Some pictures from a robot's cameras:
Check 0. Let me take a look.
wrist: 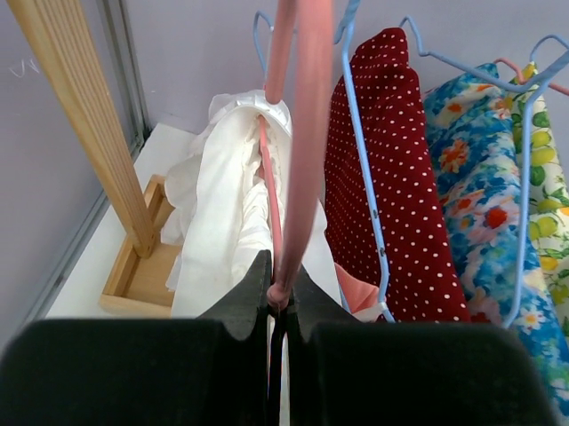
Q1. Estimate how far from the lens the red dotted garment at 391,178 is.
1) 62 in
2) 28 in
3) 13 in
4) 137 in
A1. 3

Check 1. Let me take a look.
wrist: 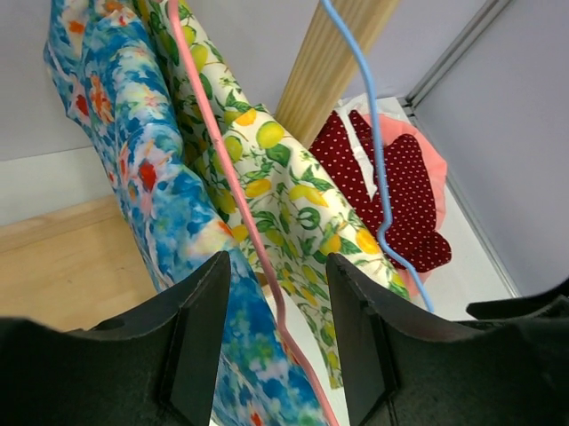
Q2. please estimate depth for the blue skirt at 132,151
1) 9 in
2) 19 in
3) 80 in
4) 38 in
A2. 1

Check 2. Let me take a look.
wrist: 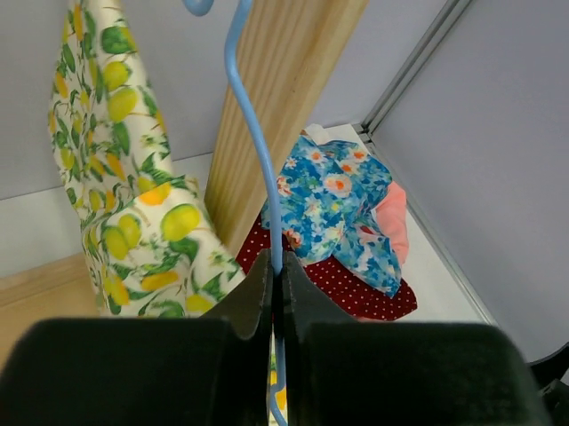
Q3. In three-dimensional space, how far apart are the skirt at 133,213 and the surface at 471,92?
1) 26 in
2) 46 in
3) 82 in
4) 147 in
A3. 1

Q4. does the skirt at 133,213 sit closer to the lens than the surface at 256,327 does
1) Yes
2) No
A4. 2

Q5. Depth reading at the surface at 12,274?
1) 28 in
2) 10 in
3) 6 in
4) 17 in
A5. 4

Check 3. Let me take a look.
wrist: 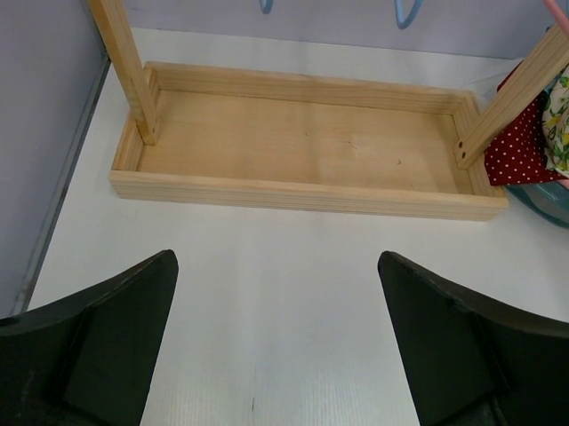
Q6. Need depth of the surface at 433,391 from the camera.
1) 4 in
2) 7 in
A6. 1

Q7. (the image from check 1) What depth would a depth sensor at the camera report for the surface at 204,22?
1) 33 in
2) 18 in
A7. 2

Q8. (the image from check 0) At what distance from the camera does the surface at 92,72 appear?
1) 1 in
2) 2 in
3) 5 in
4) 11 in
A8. 4

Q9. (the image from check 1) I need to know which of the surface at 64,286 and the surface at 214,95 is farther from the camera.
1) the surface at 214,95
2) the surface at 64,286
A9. 2

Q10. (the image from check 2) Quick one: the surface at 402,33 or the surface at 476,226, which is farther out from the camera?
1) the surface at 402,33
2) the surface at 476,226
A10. 2

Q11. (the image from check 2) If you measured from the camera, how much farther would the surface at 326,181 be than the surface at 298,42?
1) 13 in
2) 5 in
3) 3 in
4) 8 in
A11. 1

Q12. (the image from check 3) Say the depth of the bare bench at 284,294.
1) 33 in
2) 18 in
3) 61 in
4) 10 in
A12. 2

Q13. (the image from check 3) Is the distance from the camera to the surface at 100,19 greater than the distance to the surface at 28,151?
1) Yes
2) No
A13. 2

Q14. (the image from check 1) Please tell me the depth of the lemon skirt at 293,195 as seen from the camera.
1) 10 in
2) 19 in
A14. 1

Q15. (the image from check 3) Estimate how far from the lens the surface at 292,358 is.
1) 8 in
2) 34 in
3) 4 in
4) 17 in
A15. 4

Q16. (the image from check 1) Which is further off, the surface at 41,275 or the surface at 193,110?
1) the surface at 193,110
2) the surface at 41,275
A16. 2

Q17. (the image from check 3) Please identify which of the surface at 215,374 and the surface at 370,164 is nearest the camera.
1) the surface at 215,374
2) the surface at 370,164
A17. 1

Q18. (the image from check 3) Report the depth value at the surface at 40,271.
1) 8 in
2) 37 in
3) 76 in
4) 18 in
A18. 4

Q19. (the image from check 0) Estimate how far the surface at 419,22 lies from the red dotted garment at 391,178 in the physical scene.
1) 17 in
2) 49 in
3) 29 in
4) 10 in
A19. 4

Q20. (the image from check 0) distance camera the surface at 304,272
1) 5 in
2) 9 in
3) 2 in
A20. 1

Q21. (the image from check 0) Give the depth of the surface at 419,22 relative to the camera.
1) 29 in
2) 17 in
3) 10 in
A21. 2

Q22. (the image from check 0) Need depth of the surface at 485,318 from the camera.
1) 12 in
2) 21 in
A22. 1

